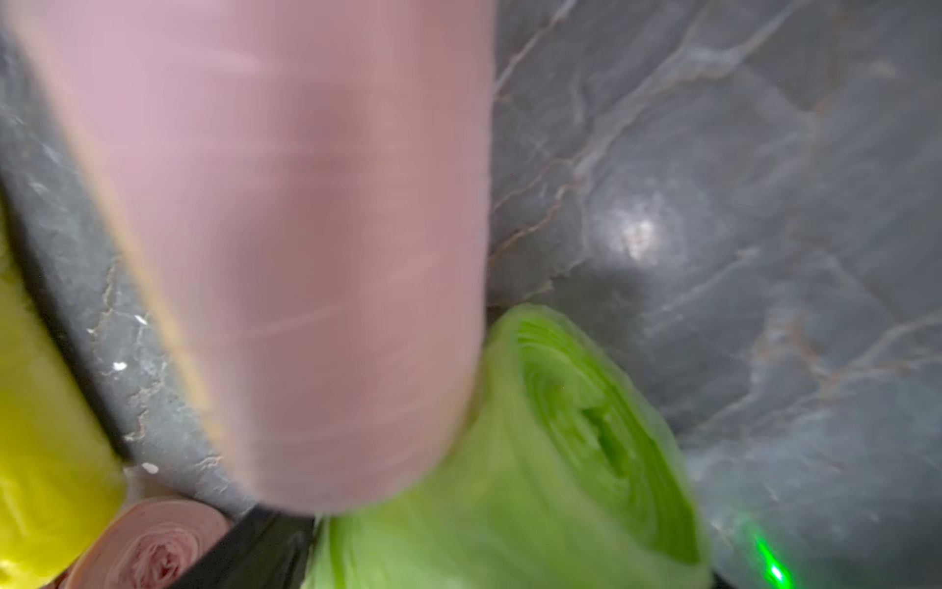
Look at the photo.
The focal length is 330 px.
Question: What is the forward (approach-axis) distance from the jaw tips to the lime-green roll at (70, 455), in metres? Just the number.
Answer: 0.013

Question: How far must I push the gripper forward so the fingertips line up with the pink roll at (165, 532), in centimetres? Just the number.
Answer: 1.6

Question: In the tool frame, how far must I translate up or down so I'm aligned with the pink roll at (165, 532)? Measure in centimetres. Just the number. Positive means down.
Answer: 5.2

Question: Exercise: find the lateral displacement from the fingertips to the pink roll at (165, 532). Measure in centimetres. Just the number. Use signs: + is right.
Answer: -11.8

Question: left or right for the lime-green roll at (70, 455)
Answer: left

